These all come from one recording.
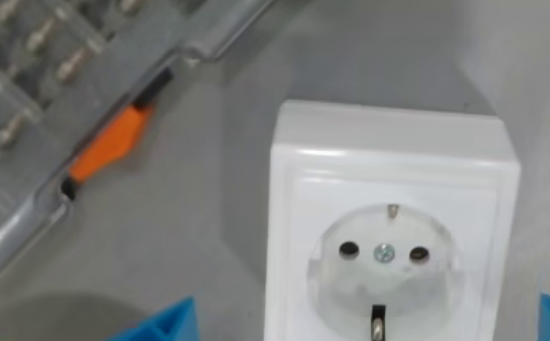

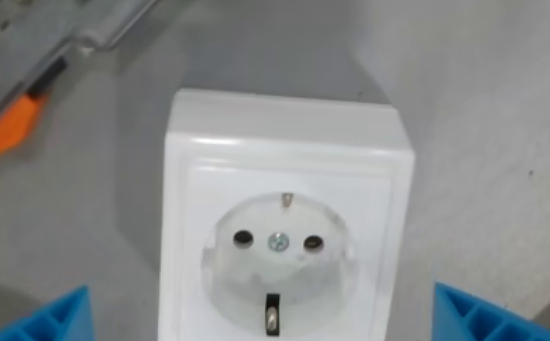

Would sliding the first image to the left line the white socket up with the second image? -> yes
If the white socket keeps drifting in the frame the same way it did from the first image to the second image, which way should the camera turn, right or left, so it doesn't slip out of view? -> left
